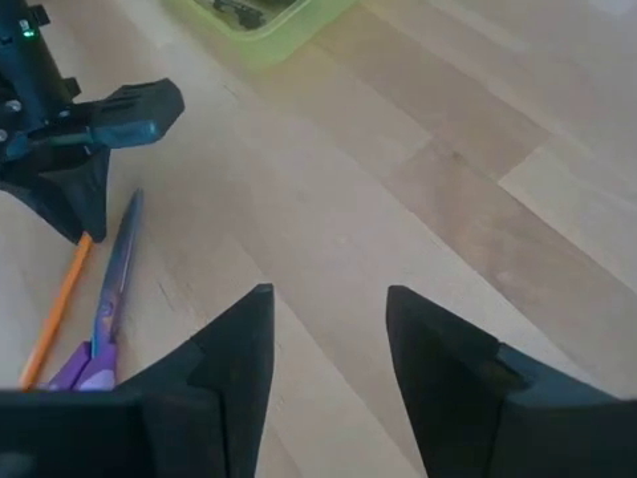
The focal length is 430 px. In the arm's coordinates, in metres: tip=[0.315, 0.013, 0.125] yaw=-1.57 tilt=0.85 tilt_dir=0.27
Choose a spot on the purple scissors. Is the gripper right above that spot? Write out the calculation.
Purple scissors: pixel (88, 371)
Going straight down, the gripper lands at: (386, 379)
Offset right in the picture ≈ -0.175 m
Offset up in the picture ≈ 0.008 m
Picture right, in the arm's axes = (cos(yaw), sin(yaw)) = (cos(-1.57), sin(-1.57)) = (0.001, -1.000)
Picture up, in the arm's axes = (-sin(yaw), cos(yaw)) = (1.000, 0.001)
Move = offset right × picture right + offset up × picture up = -0.175 × (0.001, -1.000) + 0.008 × (1.000, 0.001) = (0.008, 0.175) m
Target = tip + move = (0.315, 0.013) + (0.008, 0.175) = (0.323, 0.188) m
Length of the move = √(0.008² + 0.175²) = 0.175 m
Lined up (within 0.02 m)? 0.175 ≥ 0.02, so no
